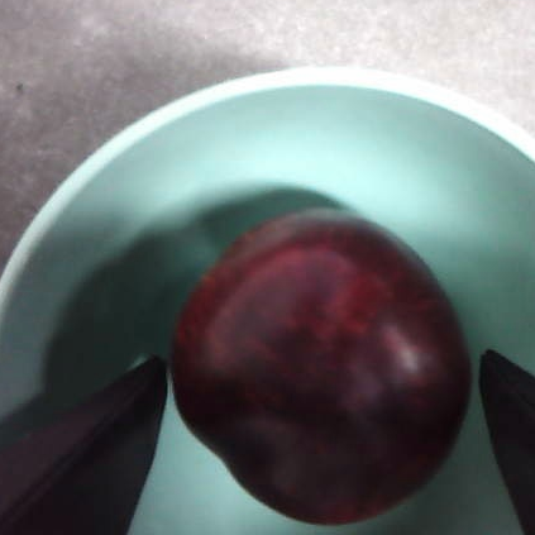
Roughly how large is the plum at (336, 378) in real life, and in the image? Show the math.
Real size ≈ 5.7 cm
Edge pixels: (223, 256), (429, 478)
Size in pixels = √((429 - 223)² + (478 - 256)²) = 303 px
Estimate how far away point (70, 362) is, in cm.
11.8
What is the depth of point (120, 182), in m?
0.114
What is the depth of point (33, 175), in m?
0.155
